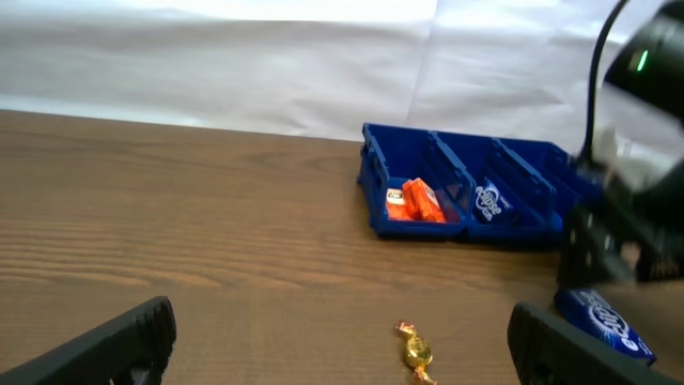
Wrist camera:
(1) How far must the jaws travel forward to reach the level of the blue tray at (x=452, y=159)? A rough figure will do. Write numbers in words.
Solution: Thirty-two centimetres
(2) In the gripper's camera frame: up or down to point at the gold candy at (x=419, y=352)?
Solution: Down
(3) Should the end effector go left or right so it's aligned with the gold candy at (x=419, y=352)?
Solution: Right
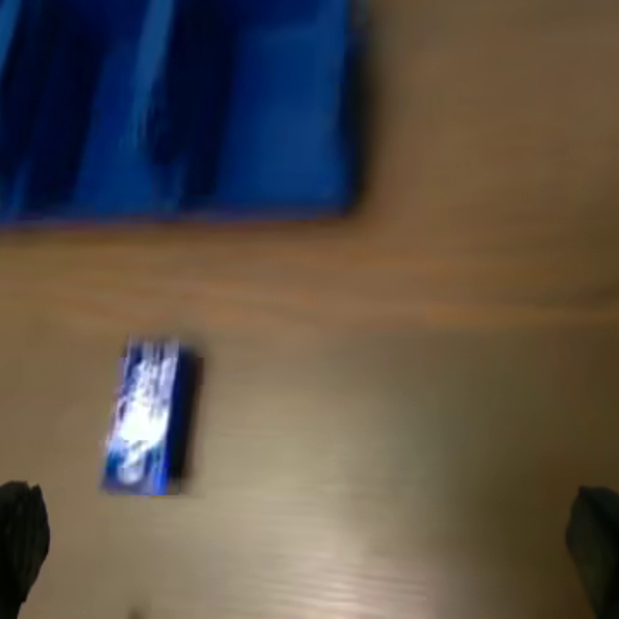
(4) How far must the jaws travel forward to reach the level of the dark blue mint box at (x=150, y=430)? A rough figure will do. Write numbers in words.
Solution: Fifteen centimetres
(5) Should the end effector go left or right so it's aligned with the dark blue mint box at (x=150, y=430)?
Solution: Left
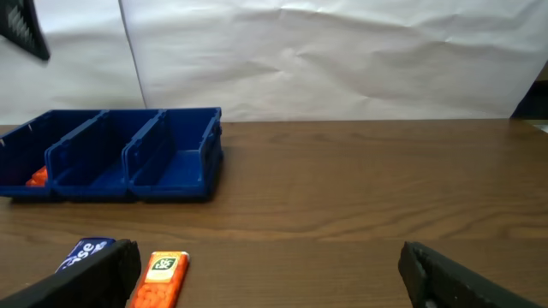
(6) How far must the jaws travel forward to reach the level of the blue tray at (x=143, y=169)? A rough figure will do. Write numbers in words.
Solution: Twenty-five centimetres
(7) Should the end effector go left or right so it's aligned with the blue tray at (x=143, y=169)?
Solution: Left
